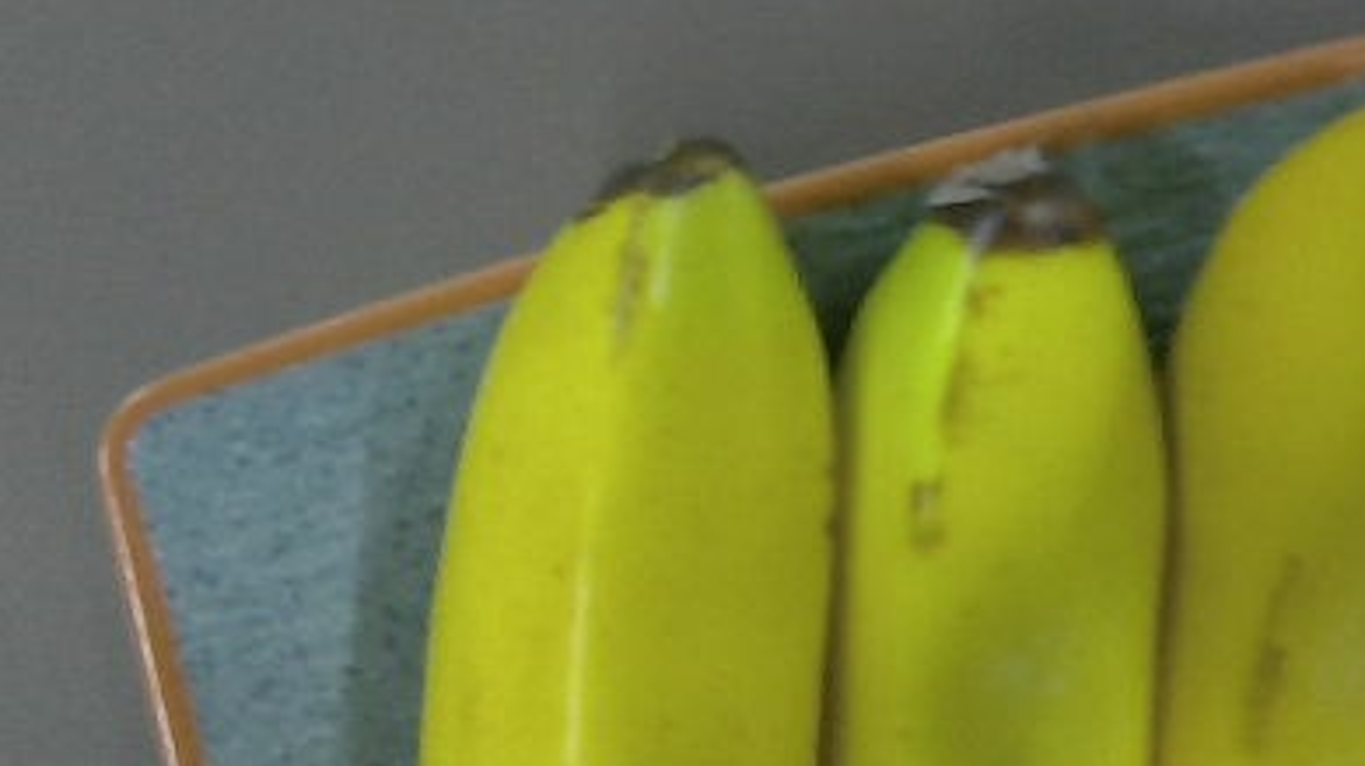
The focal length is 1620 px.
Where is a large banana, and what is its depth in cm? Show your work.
Location: (631, 592)
Edges: (433, 650), (822, 666)
Apparent span = √((822 - 433)² + (666 - 650)²) = 389 px
Real span ≈ 3.9 cm
Depth = focal length × real span / apparent span = 1620 × 3.9 / 389 = 16.2 cm
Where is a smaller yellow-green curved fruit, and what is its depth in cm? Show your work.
Location: (999, 389)
Edges: (835, 666), (1150, 681)
Apparent span = √((1150 - 835)² + (681 - 666)²) = 315 px
Real span ≈ 3.2 cm
Depth = focal length × real span / apparent span = 1620 × 3.2 / 315 = 16.5 cm
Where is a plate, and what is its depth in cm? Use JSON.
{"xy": [274, 477], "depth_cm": 17.5}
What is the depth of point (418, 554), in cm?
18.2
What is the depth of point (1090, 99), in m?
0.24
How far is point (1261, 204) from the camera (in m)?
0.16
